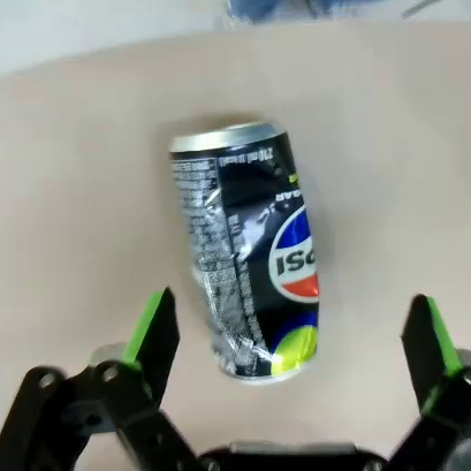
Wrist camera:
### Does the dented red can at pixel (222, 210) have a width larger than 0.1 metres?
This image doesn't seem to have a dented red can in it.

